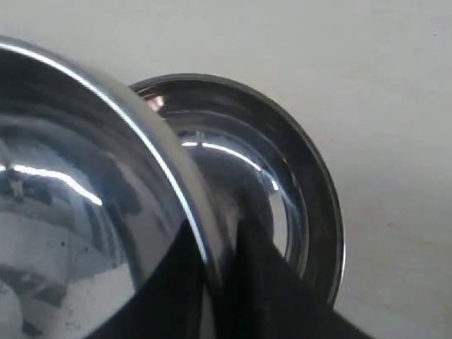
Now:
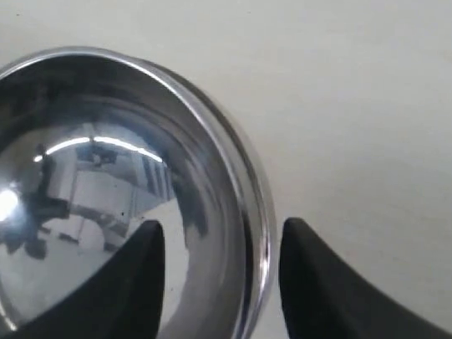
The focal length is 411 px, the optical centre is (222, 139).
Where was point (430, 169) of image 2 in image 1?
[394, 183]
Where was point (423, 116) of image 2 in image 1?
[388, 139]
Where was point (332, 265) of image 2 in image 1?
on the gripper
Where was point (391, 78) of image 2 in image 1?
[363, 107]
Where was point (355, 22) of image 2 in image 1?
[334, 60]
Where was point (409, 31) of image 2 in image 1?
[378, 69]
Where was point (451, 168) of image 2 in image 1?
[411, 183]
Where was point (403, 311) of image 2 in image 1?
on the gripper
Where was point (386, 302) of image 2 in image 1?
on the gripper
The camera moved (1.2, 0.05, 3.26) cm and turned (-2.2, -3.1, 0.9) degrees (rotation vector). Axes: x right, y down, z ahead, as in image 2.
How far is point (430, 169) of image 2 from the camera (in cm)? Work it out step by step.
Match in image 1: (394, 183)
Lens distortion: small
Corrected for the turn = (394, 183) rotated by (2.2, 3.1, -0.9) degrees = (421, 165)
Parallax in x = 421 − 430 = -9 px, too small to triangulate
Depth by eye ≈ 17.6 cm
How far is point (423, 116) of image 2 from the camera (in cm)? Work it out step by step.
Match in image 1: (388, 139)
Lens distortion: small
Corrected for the turn = (388, 139) rotated by (2.2, 3.1, -0.9) degrees = (414, 120)
Parallax in x = 414 − 423 = -9 px, too small to triangulate
Depth by eye ≈ 17.8 cm
